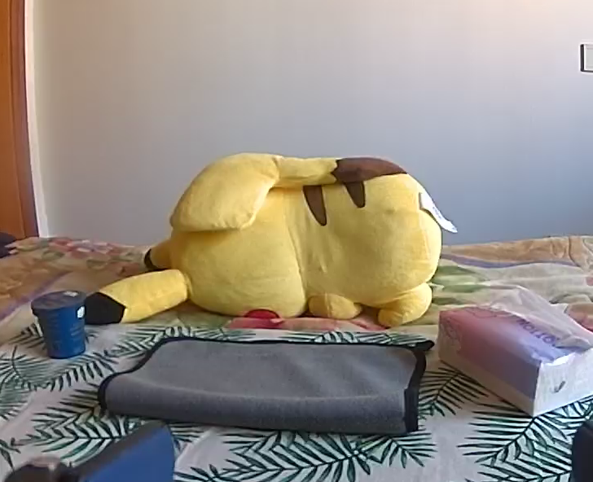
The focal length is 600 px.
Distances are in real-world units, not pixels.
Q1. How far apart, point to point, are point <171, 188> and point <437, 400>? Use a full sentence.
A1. Point <437, 400> lies at a distance from point <171, 188> of about 1.512 meters.

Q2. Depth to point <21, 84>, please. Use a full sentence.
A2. From where the picture was taken, point <21, 84> is about 1.855 meters away.

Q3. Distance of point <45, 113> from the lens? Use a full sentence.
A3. The range from the camera to point <45, 113> is 1.938 meters.

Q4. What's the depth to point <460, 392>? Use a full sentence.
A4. From the viewpoint of this photo, point <460, 392> is 0.530 meters away.

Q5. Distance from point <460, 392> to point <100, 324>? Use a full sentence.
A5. The segment joining point <100, 324> and point <460, 392> has a length of 0.450 meters.

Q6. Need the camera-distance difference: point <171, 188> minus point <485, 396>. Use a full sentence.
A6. The offset in depth of point <171, 188> relative to point <485, 396> is 1.380 meters.

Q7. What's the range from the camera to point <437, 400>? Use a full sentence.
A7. From where the picture was taken, point <437, 400> is about 0.514 meters away.

